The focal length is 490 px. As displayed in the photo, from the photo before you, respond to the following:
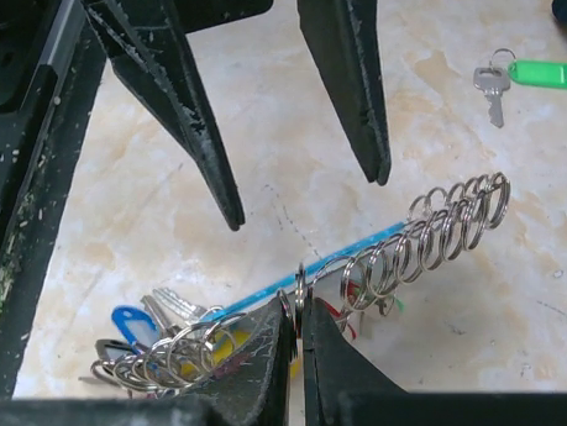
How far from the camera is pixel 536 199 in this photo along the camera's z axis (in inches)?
11.08

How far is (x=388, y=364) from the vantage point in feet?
0.786

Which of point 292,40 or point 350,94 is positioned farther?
point 292,40

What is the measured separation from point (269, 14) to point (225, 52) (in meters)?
0.052

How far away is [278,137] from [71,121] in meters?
0.163

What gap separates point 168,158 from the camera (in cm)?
32.3

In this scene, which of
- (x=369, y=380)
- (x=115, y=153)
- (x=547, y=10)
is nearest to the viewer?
(x=369, y=380)

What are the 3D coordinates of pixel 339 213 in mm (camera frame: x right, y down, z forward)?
(34, 0, 290)

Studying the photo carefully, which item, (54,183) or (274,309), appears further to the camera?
(54,183)

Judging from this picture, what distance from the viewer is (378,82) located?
0.132 metres

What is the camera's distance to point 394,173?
30.1cm

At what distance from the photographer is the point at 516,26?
36.1 cm

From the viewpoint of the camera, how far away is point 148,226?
0.975 feet

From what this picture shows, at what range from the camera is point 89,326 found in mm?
267

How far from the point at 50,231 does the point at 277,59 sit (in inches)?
7.71

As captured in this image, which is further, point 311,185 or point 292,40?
point 292,40

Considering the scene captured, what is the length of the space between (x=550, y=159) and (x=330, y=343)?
0.842 feet

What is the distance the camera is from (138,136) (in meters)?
0.336

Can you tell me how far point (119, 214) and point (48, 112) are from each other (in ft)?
0.408

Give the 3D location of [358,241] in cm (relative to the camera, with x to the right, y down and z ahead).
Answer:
(4.4, 1.6, 27.8)

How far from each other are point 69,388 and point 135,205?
11.2 cm

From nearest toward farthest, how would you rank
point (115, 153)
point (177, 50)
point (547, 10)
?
1. point (177, 50)
2. point (115, 153)
3. point (547, 10)

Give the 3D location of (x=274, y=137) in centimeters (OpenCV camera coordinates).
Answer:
(-0.5, -4.9, 32.4)
